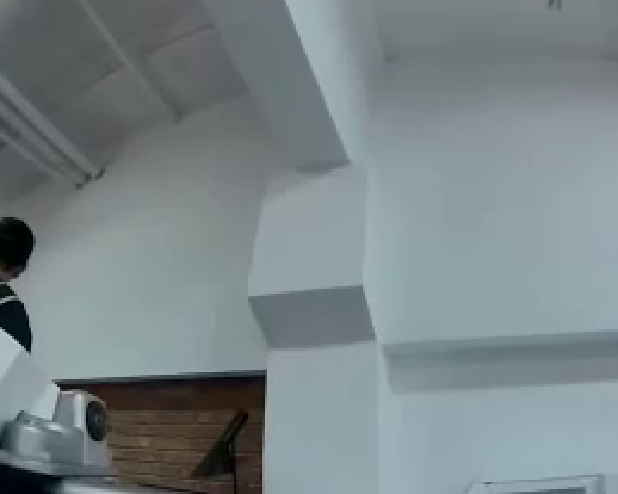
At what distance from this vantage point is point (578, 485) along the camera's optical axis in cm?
59.4

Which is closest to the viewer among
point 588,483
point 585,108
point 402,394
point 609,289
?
point 588,483

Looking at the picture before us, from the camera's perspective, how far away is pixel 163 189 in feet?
7.262

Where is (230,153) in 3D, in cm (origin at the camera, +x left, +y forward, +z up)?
(42.8, 211.4, 49.3)

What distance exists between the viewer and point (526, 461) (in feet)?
2.934

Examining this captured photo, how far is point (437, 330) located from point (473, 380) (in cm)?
24.7

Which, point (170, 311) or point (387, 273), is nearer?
point (387, 273)

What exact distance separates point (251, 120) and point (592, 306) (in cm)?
199.0

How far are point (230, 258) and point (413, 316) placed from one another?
88.4 centimetres

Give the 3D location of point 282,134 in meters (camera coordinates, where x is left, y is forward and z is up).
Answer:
(0.102, 1.363, 0.389)

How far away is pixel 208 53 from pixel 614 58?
2.269 metres

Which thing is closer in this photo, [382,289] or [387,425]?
[387,425]

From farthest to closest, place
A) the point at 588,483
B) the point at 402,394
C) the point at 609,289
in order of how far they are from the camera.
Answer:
the point at 402,394 → the point at 609,289 → the point at 588,483

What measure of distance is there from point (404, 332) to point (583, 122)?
128.3cm

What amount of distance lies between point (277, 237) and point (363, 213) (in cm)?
31.1

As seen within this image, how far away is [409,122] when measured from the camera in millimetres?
1682

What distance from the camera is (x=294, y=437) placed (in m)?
1.124

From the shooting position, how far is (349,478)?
97.7cm

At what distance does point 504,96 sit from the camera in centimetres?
158.2

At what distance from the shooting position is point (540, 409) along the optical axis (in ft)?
3.146

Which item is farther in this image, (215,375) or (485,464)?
(215,375)

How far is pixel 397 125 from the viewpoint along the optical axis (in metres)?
1.699

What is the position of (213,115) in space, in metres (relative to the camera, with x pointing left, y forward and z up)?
(0.607, 2.412, 0.797)
